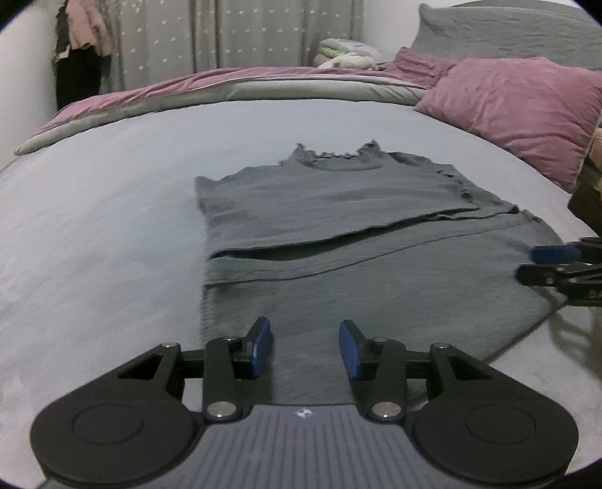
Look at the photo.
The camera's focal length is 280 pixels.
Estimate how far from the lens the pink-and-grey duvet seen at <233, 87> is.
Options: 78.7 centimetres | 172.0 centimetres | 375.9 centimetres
78.7 centimetres
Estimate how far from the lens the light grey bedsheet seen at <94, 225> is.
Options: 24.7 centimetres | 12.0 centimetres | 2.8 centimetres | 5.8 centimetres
24.7 centimetres
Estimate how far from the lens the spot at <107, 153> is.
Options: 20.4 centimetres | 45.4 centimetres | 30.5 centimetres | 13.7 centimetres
45.4 centimetres
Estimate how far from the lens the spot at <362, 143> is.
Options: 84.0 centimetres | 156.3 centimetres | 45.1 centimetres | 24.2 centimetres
45.1 centimetres
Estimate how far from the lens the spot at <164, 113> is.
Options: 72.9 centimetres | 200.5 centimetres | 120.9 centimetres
72.9 centimetres
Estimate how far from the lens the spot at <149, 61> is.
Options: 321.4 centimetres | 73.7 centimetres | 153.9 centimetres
153.9 centimetres
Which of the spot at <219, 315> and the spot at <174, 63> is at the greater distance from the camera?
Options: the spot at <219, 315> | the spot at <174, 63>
the spot at <174, 63>
